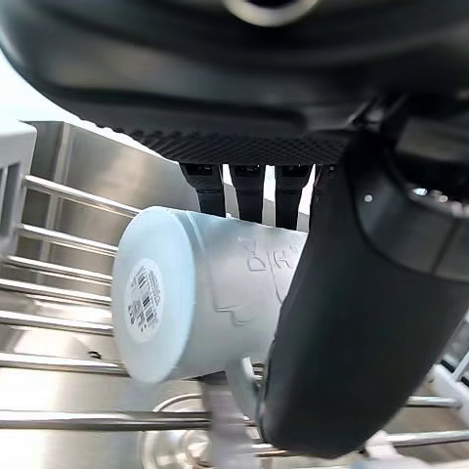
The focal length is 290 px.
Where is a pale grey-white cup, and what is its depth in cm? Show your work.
Location: (181, 293)
Edge pixels: (184, 378), (216, 217)
Size in pixels = √((216 - 184)² + (378 - 217)²) = 164 px
True size ≈ 5.3 cm
Depth = focal length · true size / size in pixels = 290 · 5.3 / 164 = 9.4 cm
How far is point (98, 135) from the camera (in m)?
0.296
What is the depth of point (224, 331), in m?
0.091
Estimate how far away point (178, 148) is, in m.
0.073
